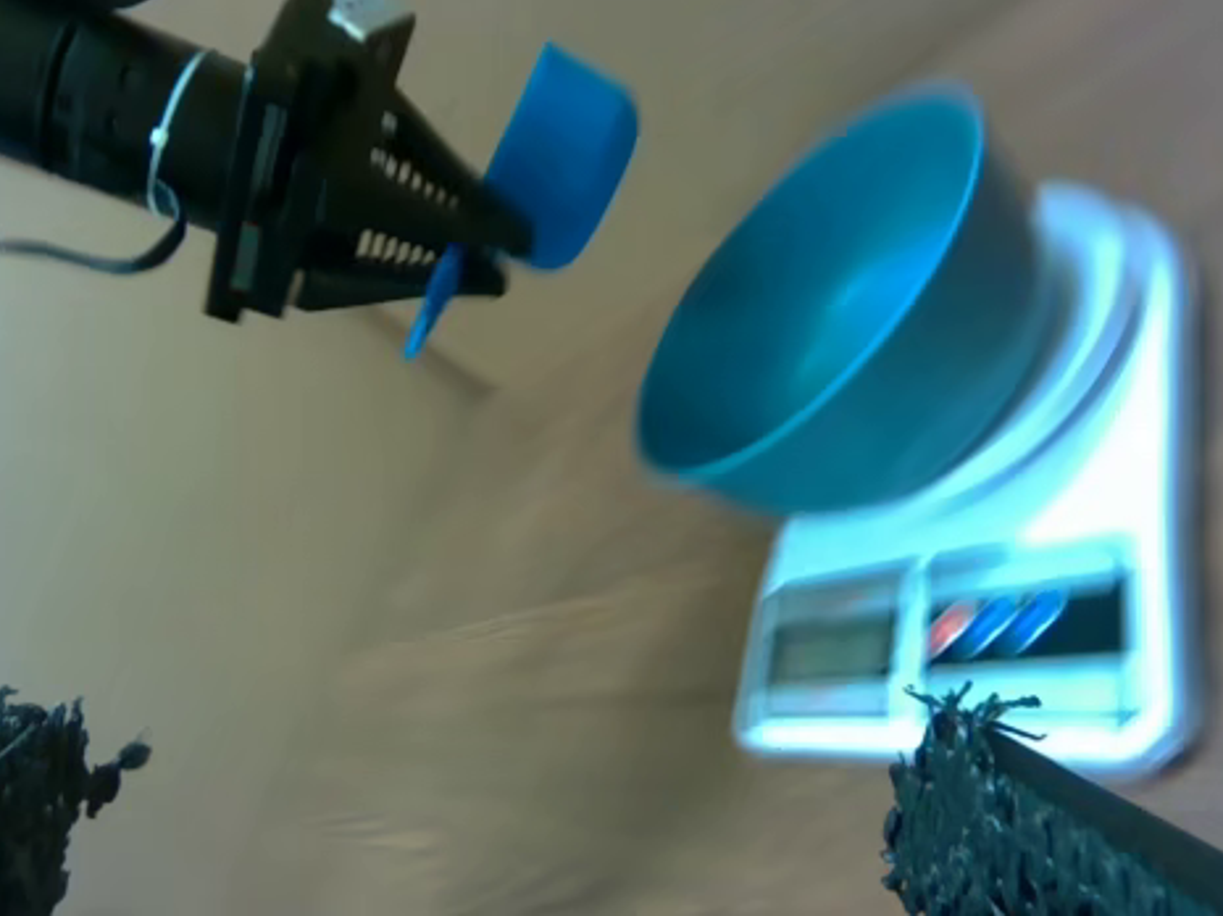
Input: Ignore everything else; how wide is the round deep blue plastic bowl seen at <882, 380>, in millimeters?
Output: 132 mm
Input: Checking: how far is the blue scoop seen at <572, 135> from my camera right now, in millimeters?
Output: Depth: 321 mm.
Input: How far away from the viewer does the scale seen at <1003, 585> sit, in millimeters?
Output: Its depth is about 257 mm.
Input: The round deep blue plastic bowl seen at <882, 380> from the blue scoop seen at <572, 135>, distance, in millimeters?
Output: Approximately 148 mm.
